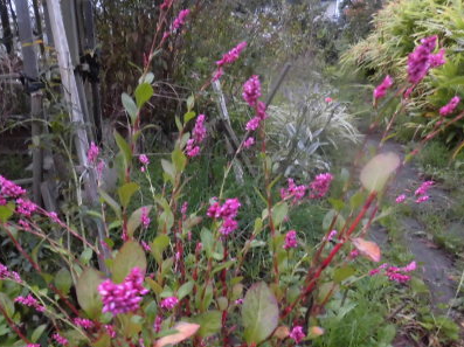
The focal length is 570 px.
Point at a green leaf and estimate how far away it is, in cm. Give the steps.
Pixel: (258, 313)
Edges: (256, 342), (262, 282)
Size in pixels = √((262 − 256)² + (342 − 282)²) = 60 px
Physical size ≈ 8.0 cm
Depth = focal length × physical size / size in pixels = 570 × 8.0 / 60 = 76.0 cm
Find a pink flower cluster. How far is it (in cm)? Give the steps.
Pixel: (423, 61)
Edges: (404, 95), (436, 36)
Size in pixels = √((436 − 404)² + (95 − 36)²) = 67 px
Physical size ≈ 8.1 cm
Depth = focal length × physical size / size in pixels = 570 × 8.1 / 67 = 68.9 cm
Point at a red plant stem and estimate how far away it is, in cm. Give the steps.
Pixel: (331, 256)
Edges: (283, 317), (375, 192)
Size in pixels = √((375 − 283)² + (317 − 192)²) = 155 px
Physical size ≈ 23.6 cm
Depth = focal length × physical size / size in pixels = 570 × 23.6 / 155 = 86.8 cm
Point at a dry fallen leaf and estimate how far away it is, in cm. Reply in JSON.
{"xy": [178, 335], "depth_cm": 71.6}
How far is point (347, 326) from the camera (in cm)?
119.9
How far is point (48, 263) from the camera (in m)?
1.313
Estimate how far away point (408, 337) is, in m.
1.351
